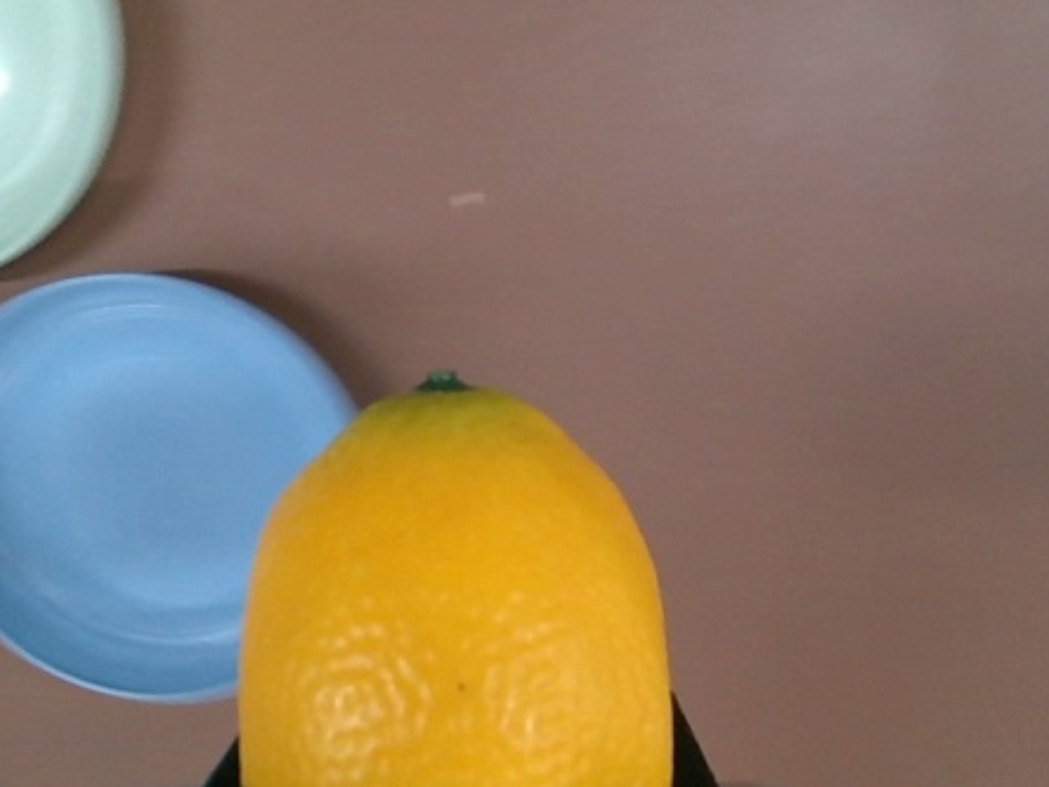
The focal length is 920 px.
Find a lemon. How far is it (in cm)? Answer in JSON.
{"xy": [459, 686], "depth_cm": 10.2}
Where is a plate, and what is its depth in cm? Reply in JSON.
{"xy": [112, 433], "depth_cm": 40.5}
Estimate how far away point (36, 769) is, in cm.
46.4
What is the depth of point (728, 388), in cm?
41.1
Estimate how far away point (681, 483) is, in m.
0.423
